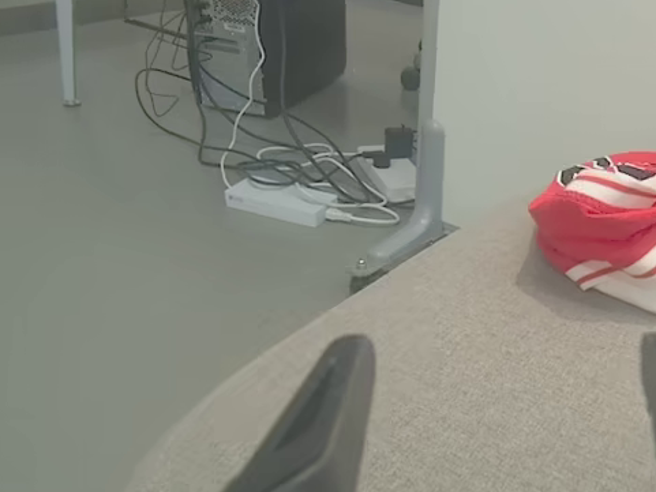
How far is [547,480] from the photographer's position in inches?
10.33

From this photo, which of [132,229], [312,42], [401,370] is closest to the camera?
[401,370]

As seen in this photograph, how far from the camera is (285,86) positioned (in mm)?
1618

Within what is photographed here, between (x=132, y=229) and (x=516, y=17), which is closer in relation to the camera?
(x=516, y=17)

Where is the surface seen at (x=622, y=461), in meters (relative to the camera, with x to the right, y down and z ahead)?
(0.122, 0.093, 0.265)

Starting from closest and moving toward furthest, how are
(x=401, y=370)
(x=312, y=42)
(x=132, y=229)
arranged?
(x=401, y=370) → (x=132, y=229) → (x=312, y=42)

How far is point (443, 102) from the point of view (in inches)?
38.81

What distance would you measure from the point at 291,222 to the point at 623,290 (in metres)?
0.99

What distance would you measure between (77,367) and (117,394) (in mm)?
93

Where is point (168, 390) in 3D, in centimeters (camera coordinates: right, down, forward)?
(-19.3, 18.4, 93.3)

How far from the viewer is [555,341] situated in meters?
0.34

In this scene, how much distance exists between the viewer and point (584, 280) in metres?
0.35

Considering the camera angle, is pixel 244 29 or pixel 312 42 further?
pixel 312 42

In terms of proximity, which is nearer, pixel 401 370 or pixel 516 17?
pixel 401 370

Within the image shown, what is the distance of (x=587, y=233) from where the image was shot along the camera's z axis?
1.085 feet

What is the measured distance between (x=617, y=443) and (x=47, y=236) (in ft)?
3.92

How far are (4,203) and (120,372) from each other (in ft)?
1.96

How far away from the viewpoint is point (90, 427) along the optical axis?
0.90 meters

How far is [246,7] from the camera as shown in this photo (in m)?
1.39

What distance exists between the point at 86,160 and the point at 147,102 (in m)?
0.34

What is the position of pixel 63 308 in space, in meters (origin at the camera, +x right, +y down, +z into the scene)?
(-0.373, 0.094, 1.117)

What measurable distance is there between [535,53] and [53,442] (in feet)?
2.46

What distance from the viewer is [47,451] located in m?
0.87
